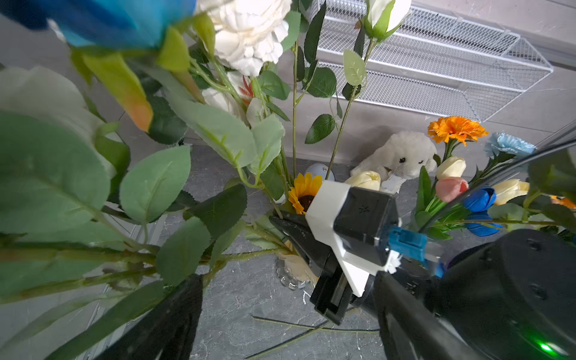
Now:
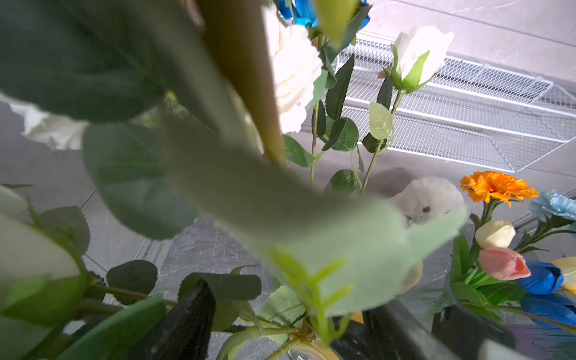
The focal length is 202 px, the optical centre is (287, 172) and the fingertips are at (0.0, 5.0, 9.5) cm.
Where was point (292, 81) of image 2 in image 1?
[266, 12]
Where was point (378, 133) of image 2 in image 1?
[352, 80]
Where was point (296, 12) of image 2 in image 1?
out of view
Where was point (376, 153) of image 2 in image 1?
[351, 98]
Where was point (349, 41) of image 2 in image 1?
out of view
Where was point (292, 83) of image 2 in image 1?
[266, 14]
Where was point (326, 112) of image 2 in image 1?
[305, 57]
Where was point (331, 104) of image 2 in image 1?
[309, 49]
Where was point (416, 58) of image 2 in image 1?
[385, 6]
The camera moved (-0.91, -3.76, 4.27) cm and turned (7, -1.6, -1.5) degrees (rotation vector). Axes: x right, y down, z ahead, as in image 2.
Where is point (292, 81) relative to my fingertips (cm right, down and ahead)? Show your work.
In image 1: (266, 12)
Lens distortion: small, but non-square pixels can throw off triangulation
Depth ~ 10.1 cm
Right of the camera ~ 0.2 cm
Down from the camera ~ -4.3 cm
From the fingertips = (right, down, depth) - fingertips = (0.2, -4.3, 10.1) - (0.0, 5.0, 9.5) = (0.2, -9.3, 0.6) cm
Between the fingers? no
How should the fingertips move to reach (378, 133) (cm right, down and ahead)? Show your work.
In image 1: (352, 80)
Lens distortion: small, but non-square pixels can throw off triangulation
Depth ~ 24.0 cm
Right of the camera ~ 10.8 cm
Down from the camera ~ -4.3 cm
From the fingertips = (right, down, depth) - fingertips = (10.8, -4.3, 24.0) - (0.0, 5.0, 9.5) = (10.8, -9.3, 14.5) cm
Between the fingers? no
